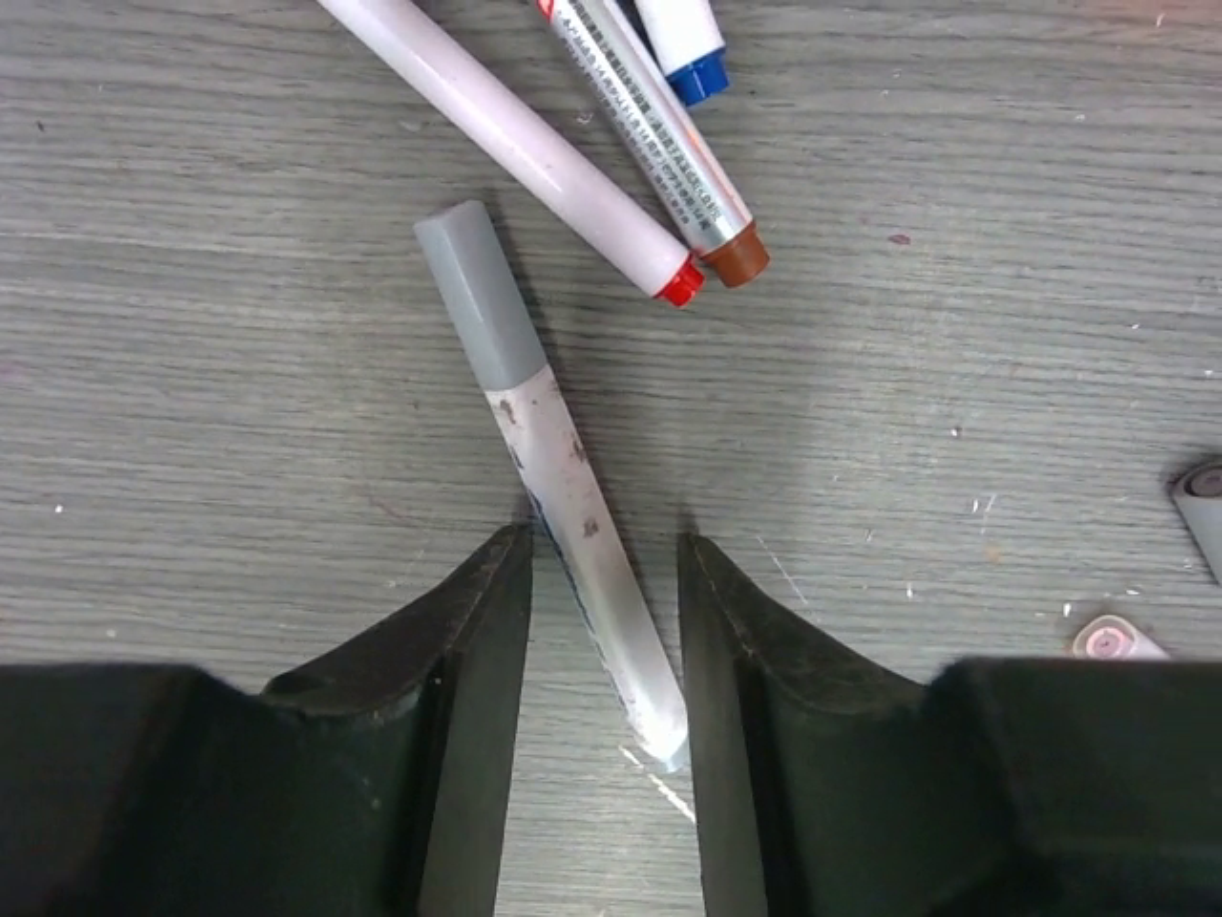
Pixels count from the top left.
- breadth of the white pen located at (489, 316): 1.2 centimeters.
